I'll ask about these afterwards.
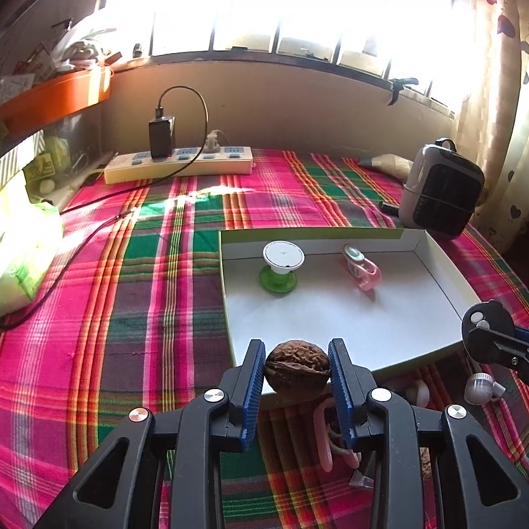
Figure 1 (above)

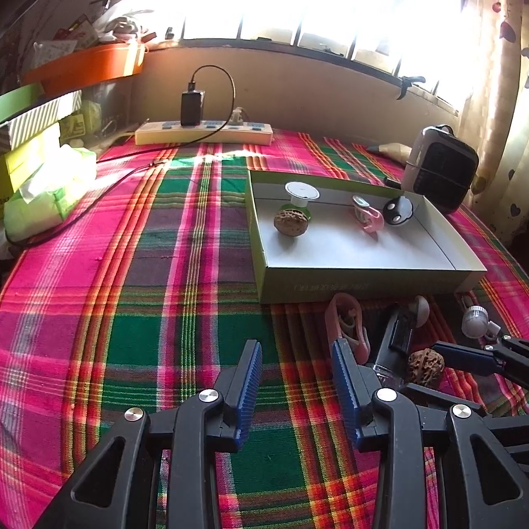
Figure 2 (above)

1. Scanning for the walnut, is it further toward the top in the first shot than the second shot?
no
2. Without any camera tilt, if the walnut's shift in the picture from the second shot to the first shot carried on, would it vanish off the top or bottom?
bottom
